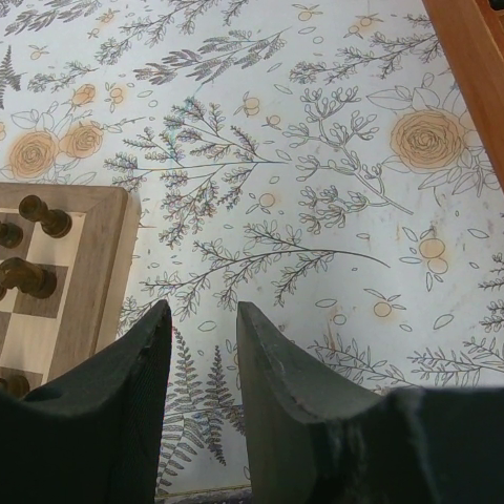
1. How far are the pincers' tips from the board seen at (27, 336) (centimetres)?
Approximately 14.9 cm.
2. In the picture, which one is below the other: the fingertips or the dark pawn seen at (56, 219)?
The fingertips.
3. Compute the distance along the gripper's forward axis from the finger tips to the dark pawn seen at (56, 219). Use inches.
Approximately 4.0 in.
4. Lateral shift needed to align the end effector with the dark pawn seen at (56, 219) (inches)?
3.4 in to the left.
